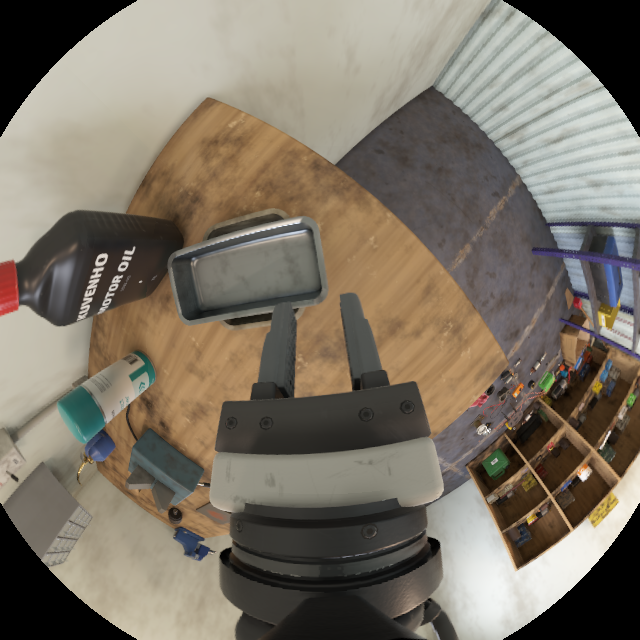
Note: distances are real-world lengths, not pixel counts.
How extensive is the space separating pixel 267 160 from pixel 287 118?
33.6 centimetres

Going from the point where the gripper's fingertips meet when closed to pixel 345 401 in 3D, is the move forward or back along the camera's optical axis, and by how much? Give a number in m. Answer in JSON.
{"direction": "back", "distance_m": 0.064}

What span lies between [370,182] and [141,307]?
111.0cm

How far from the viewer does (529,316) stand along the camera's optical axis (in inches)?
43.28

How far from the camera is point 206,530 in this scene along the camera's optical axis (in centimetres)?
50.9

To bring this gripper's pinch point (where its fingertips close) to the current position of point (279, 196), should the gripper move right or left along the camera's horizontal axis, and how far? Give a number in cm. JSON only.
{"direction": "left", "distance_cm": 4.3}

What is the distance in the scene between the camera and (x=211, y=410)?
302 millimetres

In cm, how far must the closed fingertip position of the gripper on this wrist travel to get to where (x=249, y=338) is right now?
16.2

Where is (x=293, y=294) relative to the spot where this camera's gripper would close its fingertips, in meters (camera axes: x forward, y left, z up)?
(0.062, 0.021, 0.015)

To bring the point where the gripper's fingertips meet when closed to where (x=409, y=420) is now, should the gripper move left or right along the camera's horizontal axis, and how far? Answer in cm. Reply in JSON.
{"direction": "right", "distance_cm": 2.8}

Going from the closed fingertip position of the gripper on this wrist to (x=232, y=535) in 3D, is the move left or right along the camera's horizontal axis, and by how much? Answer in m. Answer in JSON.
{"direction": "left", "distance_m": 0.022}

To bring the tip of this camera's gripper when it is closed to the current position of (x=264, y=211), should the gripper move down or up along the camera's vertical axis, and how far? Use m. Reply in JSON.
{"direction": "up", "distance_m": 0.090}

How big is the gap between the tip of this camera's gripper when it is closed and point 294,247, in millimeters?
79

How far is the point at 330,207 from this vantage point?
219 mm

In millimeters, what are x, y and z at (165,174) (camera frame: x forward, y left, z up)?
(206, 213, 200)

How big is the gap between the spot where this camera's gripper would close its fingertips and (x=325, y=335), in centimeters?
13.2

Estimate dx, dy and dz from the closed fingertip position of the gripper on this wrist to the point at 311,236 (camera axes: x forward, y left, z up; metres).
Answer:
(0.048, 0.006, 0.064)

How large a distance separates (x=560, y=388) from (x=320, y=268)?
248.4 cm

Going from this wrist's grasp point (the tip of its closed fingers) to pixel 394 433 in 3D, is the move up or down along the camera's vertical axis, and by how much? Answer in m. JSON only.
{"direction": "down", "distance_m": 0.040}

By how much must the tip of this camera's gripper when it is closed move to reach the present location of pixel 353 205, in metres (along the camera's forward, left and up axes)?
(0.087, -0.038, 0.118)
